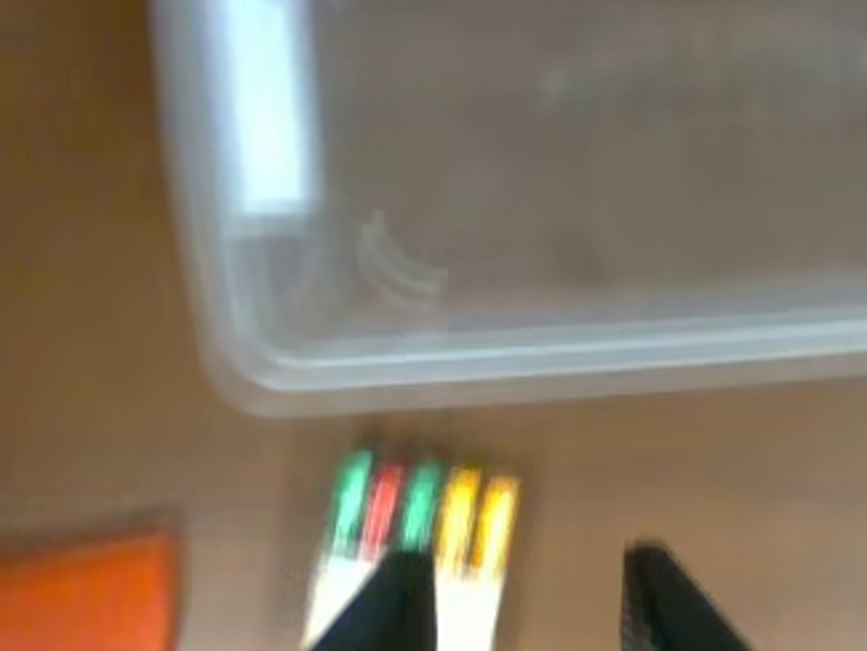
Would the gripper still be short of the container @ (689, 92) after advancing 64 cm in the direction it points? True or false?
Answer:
false
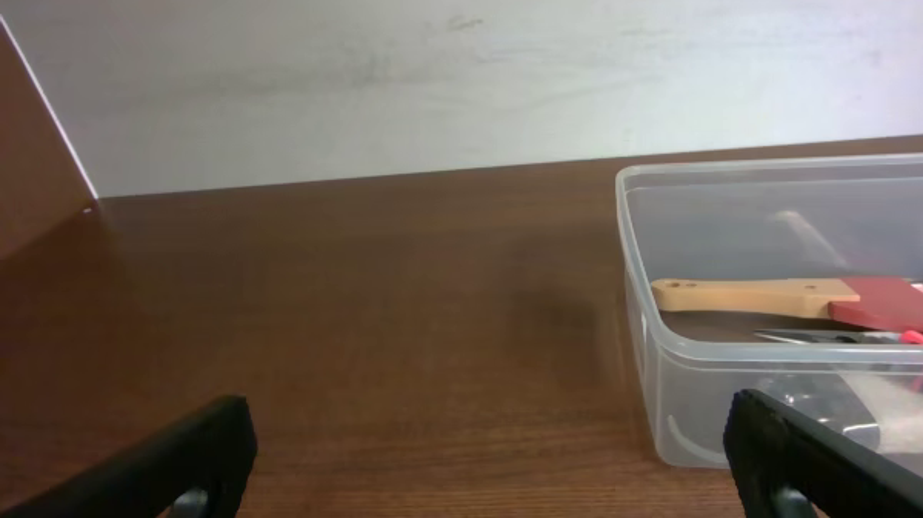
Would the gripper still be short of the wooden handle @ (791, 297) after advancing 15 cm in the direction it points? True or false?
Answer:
true
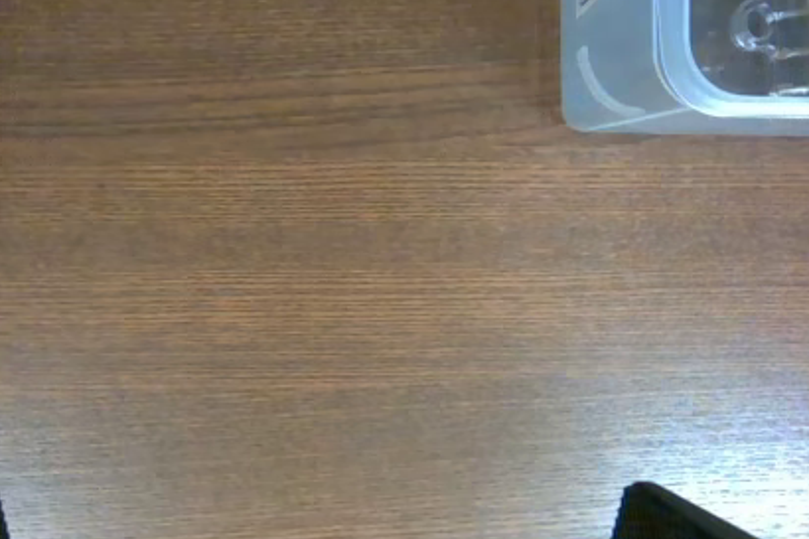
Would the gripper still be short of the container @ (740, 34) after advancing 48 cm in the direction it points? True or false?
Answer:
false
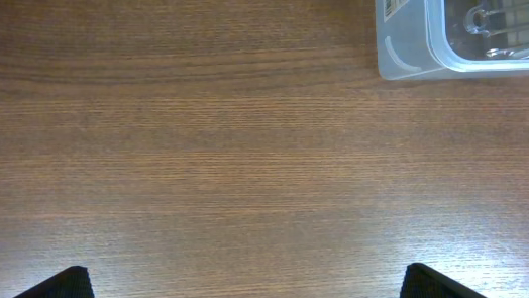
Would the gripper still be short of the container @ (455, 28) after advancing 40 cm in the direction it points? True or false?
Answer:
false
